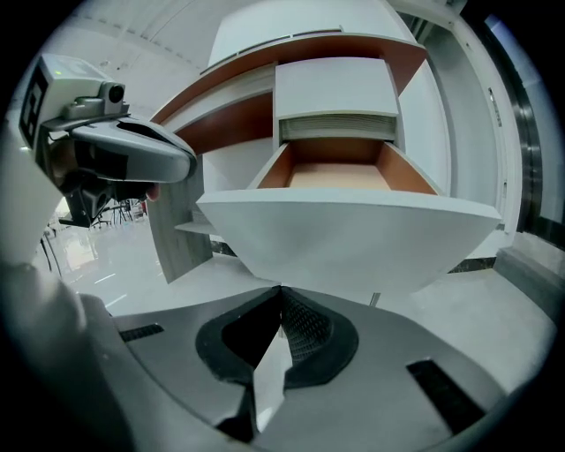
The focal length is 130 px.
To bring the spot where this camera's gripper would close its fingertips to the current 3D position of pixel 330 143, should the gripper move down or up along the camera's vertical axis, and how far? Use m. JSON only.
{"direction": "up", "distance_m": 0.213}

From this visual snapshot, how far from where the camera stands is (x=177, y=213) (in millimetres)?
561

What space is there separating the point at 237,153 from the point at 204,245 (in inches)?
23.16

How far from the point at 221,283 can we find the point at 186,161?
0.64 m

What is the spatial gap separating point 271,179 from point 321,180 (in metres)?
0.10

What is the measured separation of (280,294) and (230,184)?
2.472ft

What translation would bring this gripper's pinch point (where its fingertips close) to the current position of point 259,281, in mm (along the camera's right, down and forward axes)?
(-106, 217, 501)

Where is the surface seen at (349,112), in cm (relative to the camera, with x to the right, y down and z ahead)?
(10.0, -17.1, 15.2)

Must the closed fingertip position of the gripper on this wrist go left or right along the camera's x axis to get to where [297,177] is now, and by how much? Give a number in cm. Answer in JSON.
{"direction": "right", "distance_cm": 3.4}

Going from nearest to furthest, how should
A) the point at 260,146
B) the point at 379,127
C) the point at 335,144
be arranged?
the point at 379,127 → the point at 335,144 → the point at 260,146

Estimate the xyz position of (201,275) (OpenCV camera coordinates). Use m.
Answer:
(-0.432, 0.267, 0.614)

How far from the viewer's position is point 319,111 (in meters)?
0.16

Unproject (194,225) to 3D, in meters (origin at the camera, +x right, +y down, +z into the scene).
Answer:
(-0.422, 0.000, 0.563)

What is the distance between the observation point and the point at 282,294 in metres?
0.10

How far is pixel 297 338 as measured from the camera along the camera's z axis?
8.0 cm

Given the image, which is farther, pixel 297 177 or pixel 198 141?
pixel 198 141

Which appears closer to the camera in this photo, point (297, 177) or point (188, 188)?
point (297, 177)

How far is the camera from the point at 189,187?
61.5 cm

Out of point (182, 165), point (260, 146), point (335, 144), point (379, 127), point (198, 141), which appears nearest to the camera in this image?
point (182, 165)

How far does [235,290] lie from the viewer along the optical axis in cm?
54.1

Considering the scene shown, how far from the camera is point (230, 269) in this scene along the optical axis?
2.278 ft

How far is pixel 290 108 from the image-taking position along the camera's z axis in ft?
0.57

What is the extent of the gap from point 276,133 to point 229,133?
38.9cm

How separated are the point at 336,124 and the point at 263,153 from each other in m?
0.52

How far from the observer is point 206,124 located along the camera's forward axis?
31.7 centimetres

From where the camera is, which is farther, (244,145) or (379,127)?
(244,145)

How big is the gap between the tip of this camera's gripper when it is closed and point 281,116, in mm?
246
